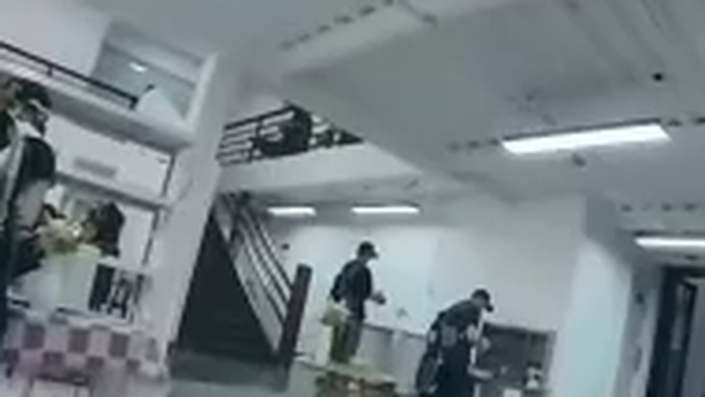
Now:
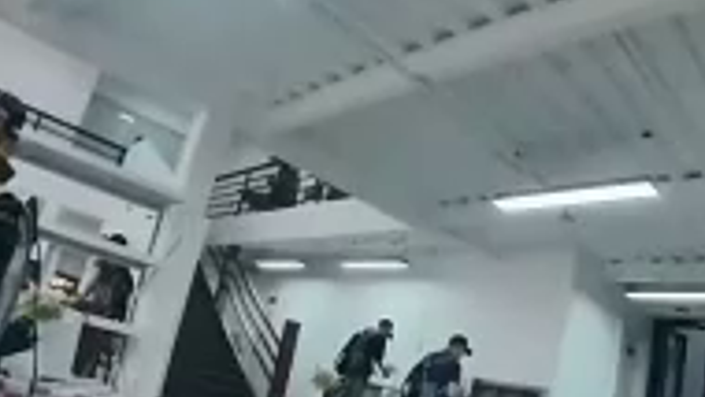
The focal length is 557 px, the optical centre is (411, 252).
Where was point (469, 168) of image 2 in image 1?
[479, 110]
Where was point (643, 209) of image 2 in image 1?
[654, 153]
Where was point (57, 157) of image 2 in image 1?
[69, 101]
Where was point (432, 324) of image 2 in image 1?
[443, 269]
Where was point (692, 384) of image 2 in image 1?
[700, 333]
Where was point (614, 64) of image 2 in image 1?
[624, 5]
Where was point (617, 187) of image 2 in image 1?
[628, 129]
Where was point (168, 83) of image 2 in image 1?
[179, 29]
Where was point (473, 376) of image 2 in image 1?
[485, 323]
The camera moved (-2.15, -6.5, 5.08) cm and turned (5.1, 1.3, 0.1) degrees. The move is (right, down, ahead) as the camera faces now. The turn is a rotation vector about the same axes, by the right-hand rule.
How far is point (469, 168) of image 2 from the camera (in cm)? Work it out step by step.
In image 1: (479, 110)
Lens distortion: small
With the camera's turn undone = (479, 110) rotated by (-5.1, -1.3, -0.1) degrees = (465, 162)
Shift in y = 162 - 168 = -6 px, too small to triangulate
Estimated depth ~ 451.9 cm
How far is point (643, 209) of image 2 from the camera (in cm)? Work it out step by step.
In image 1: (654, 153)
Lens distortion: too large to triangulate
Estimated depth ~ 435.3 cm
